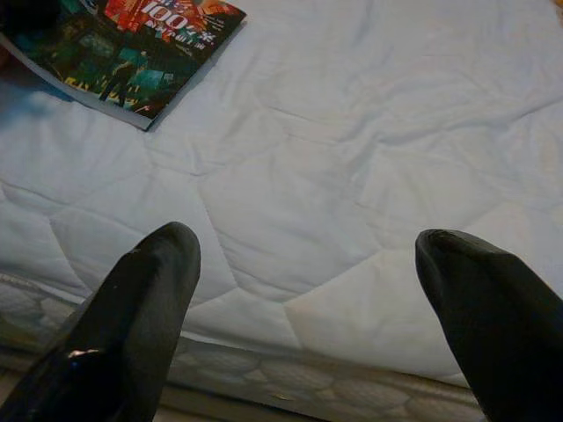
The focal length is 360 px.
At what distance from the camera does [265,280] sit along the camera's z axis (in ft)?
0.871

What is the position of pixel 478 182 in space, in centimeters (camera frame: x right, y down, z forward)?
(17.1, -2.4, 31.0)

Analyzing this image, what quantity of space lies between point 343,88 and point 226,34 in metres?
0.137

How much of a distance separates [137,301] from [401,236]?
246mm

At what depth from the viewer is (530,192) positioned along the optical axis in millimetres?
310

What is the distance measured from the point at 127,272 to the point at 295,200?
21.9cm

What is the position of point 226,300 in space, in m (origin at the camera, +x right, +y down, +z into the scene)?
(-0.040, 0.068, 0.267)

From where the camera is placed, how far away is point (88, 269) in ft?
0.898

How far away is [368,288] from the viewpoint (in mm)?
265

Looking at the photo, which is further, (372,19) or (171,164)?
(372,19)

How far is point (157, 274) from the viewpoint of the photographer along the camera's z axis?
7.0 cm

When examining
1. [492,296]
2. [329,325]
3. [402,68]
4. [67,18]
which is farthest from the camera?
[402,68]

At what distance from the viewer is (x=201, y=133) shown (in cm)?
30.6

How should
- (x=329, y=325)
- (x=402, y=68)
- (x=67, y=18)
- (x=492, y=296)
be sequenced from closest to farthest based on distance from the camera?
(x=492, y=296), (x=329, y=325), (x=67, y=18), (x=402, y=68)

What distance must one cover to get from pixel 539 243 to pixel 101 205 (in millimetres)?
345

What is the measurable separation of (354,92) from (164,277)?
335 millimetres

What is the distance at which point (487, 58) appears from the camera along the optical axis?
1.416 feet

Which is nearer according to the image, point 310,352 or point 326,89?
point 310,352

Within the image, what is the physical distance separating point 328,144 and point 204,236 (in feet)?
0.440

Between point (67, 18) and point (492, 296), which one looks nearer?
point (492, 296)

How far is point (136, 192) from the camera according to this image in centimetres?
27.6

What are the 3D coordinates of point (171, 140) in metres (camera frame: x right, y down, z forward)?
(-0.091, -0.058, 0.298)

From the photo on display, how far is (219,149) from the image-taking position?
0.982 ft
